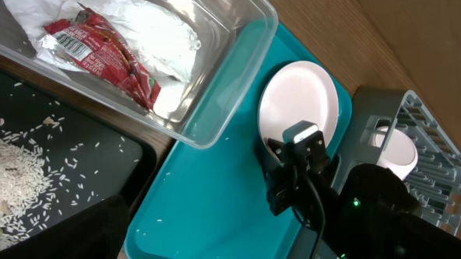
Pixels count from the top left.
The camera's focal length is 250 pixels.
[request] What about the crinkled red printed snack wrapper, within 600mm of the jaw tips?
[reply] yes
